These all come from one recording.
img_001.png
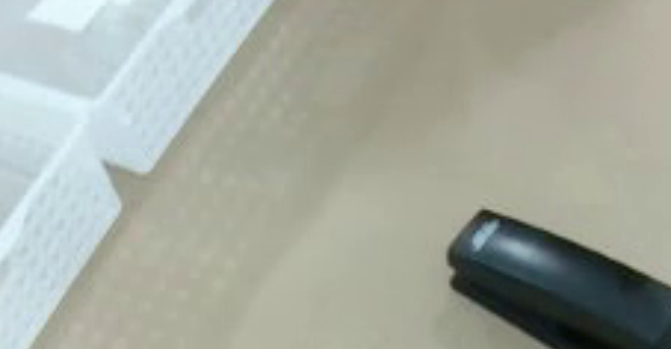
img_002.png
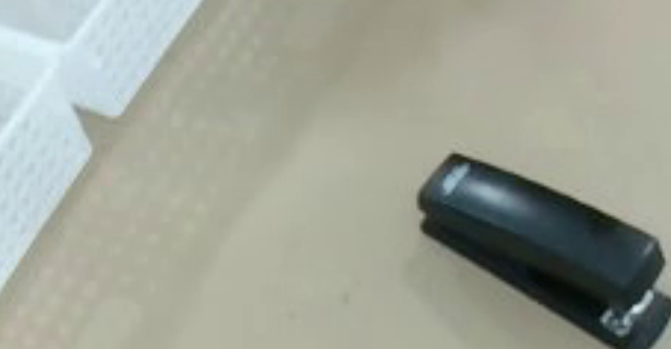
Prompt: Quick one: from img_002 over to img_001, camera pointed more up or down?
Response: up

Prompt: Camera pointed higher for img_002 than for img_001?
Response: no

